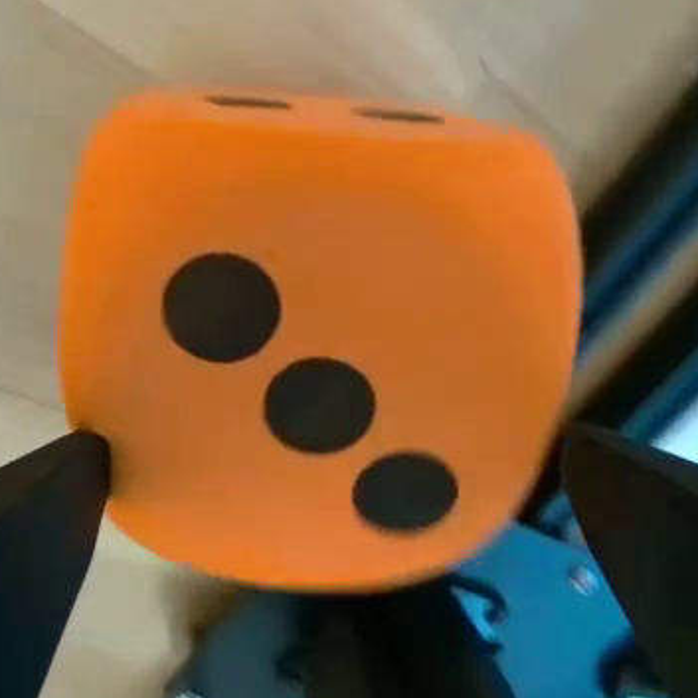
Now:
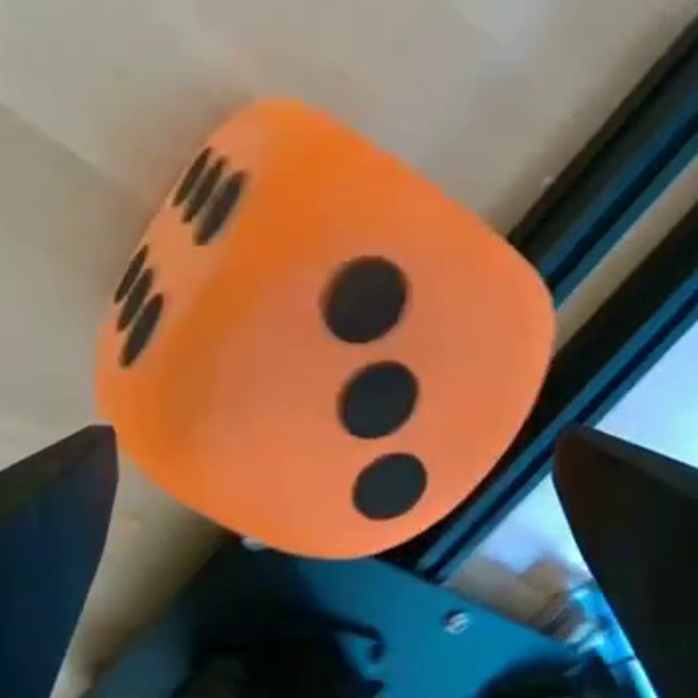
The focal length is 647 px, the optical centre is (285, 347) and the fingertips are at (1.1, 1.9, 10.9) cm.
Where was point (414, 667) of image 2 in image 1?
[532, 629]
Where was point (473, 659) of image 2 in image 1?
[591, 623]
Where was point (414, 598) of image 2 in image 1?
[532, 552]
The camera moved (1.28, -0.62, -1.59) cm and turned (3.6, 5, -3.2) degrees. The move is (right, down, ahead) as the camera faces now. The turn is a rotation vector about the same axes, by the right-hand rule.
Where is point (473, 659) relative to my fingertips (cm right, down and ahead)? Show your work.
Match in image 1: (591, 623)
Lens distortion: small
With the camera's turn undone = (591, 623) rotated by (-3.6, -5, 3.2) degrees = (516, 677)
Disparity in x = 516 - 473 = 43 px
Pixels from centre = 516 - 285 = 231 px
Depth = (focal length * move right - pixels from centre * move ahead) / disparity = (647 * 1.28 - 231 * (-1.59)) / 43 = (828.16 - (-367.29)) / 43 = 1195.45 / 43 = 27.8 cm
Right of the camera ≈ 8.2 cm
Down from the camera ≈ 13.6 cm
Offset = (right, down, depth) - fingertips = (8.2, 13.6, 27.8) - (1.1, 1.9, 10.9) = (7.1, 11.7, 16.9) cm
Is that point where the fingertips would close? no
